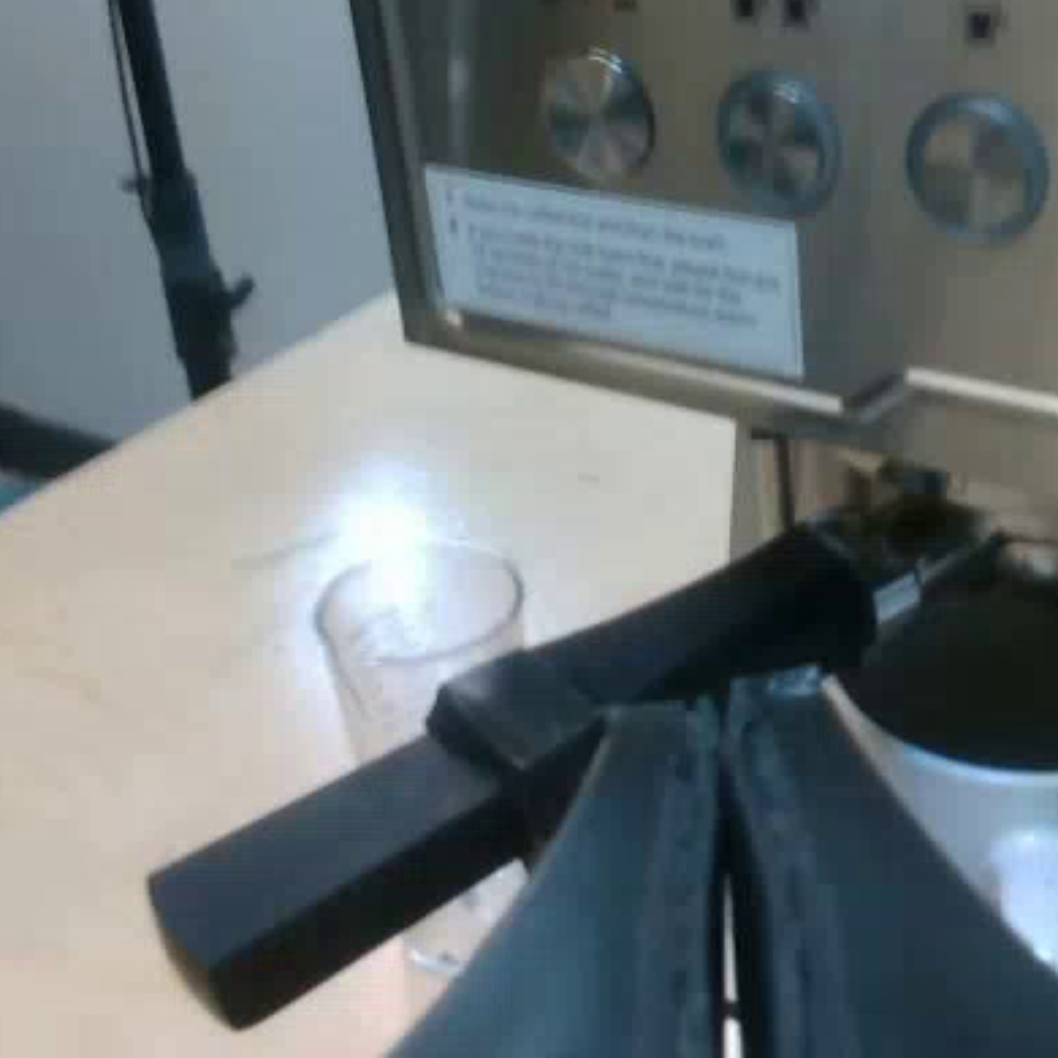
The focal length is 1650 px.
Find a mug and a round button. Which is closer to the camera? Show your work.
Mug: pixel (1056, 760), depth ≈ 30.3 cm
Round button: pixel (598, 120), depth ≈ 24.9 cm
Comparison: 24.9 < 30.3
Closer: round button
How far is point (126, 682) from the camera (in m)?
0.583
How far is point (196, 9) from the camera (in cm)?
155.0
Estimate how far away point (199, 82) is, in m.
1.598
